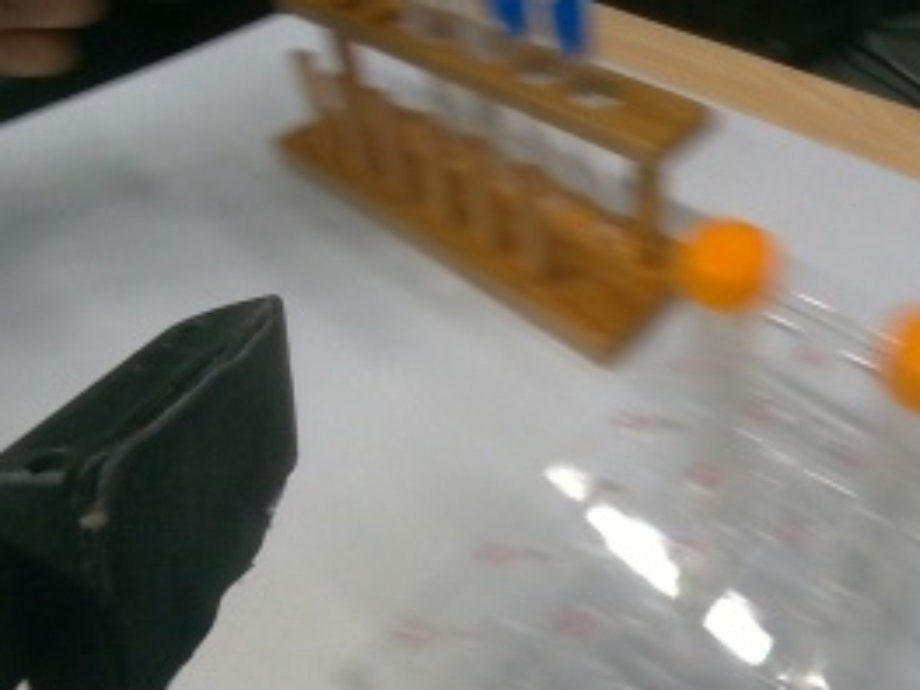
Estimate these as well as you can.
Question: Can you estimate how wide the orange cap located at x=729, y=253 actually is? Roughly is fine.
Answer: 19 millimeters

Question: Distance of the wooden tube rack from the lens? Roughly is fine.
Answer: 327 millimeters

